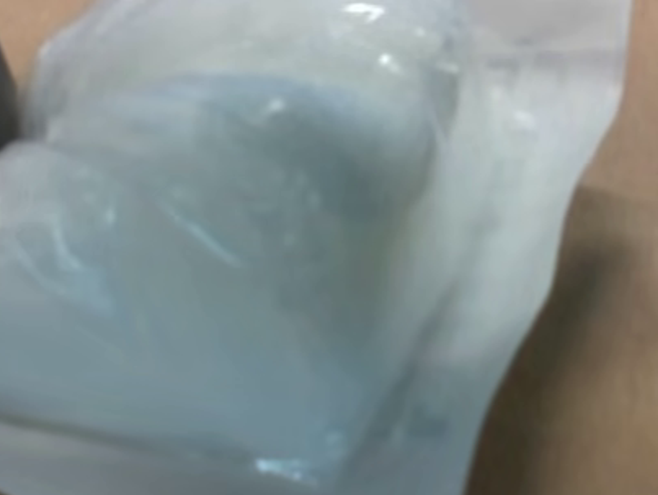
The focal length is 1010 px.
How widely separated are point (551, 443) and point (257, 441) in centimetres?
3.3

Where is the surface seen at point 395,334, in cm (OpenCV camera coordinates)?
(0.7, 0.9, 10.0)

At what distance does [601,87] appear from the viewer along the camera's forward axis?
13.4 centimetres

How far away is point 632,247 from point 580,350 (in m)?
0.020

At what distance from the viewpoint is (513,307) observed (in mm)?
109

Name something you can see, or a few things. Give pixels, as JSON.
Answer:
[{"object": "cotton packet", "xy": [252, 258]}]

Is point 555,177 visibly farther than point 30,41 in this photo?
No

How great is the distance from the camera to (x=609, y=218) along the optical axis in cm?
13.2

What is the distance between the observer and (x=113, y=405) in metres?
0.092

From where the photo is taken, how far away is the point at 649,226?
0.433 ft

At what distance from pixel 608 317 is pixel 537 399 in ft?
0.053

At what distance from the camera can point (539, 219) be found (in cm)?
11.7

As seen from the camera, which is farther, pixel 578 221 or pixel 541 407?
pixel 578 221

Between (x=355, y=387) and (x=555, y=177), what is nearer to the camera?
(x=355, y=387)

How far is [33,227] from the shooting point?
0.297ft

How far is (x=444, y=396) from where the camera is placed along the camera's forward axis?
0.328 ft

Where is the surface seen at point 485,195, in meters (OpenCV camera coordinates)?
(0.018, -0.006, 0.115)
